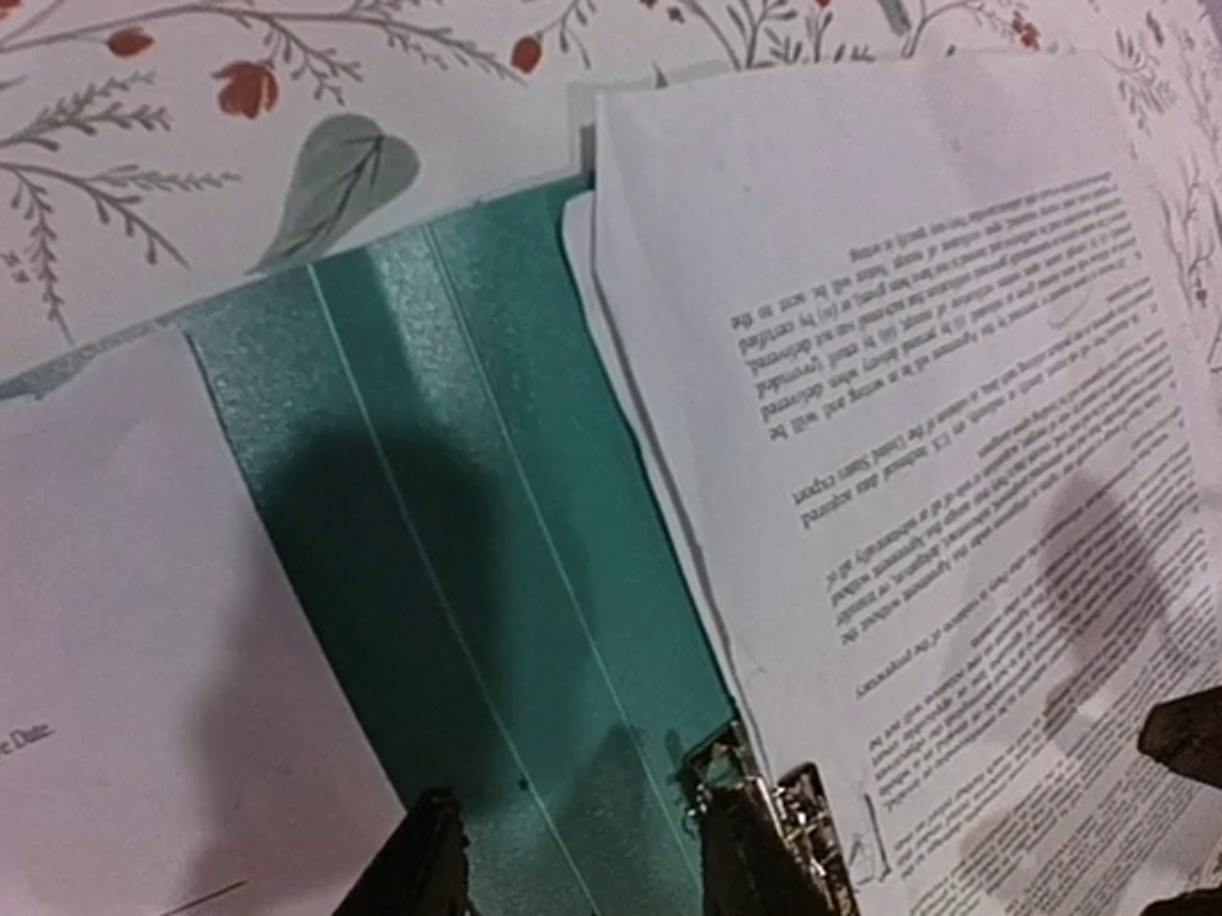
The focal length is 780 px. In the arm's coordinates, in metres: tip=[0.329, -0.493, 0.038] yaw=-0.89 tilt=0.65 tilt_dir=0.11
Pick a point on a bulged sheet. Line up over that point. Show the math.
Bulged sheet: at (124, 784)
Where the gripper would land: (509, 752)
Error right in the picture: about -0.064 m
Error up in the picture: about -0.005 m
Picture right, in the arm's axes = (cos(yaw), sin(yaw)) = (cos(-0.89), sin(-0.89)) = (0.629, -0.777)
Picture up, in the arm's axes = (-sin(yaw), cos(yaw)) = (0.777, 0.629)
Move = error right * picture right + error up * picture up = -0.064 * (0.629, -0.777) + (-0.005) * (0.777, 0.629) = (-0.044, 0.047) m
Target = tip + move = (0.329, -0.493) + (-0.044, 0.047) = (0.285, -0.446) m
Distance to move = sqrt((-0.044)^2 + 0.047^2) = 0.064 m
Lined up already (within 0.02 m)? 0.064 >= 0.02, so no
